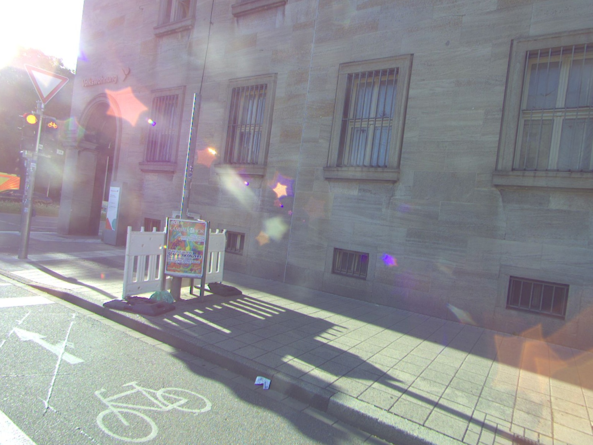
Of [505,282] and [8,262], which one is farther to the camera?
[8,262]

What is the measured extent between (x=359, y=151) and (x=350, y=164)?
34 cm

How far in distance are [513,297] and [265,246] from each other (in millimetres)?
5256

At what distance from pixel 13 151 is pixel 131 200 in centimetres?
3378

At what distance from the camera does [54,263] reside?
8.61m

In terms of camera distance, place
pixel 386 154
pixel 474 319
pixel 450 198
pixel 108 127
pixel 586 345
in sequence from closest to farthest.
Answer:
pixel 586 345
pixel 474 319
pixel 450 198
pixel 386 154
pixel 108 127

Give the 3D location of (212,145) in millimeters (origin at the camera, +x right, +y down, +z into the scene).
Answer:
(-2256, -1996, 10054)

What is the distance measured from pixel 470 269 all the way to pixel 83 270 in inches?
308

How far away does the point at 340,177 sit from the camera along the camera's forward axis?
25.2 ft

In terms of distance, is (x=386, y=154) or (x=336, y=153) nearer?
(x=386, y=154)

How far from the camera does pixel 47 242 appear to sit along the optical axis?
11.7 m

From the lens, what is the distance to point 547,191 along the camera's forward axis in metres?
5.61

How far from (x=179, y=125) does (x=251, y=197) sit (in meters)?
3.53

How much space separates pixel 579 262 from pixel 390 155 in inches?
140

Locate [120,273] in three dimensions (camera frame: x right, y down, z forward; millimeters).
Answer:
(-3687, 1045, 7889)

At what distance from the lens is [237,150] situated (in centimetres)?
994

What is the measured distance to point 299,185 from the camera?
8.35 metres

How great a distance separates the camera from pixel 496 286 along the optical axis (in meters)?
5.94

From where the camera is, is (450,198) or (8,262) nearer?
(450,198)

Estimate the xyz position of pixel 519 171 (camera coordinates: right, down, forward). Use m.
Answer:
(3.73, -0.83, 5.92)

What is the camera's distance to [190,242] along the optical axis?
5.89 m

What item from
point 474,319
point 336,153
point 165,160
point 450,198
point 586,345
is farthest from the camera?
point 165,160

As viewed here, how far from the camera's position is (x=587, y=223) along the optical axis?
532 centimetres
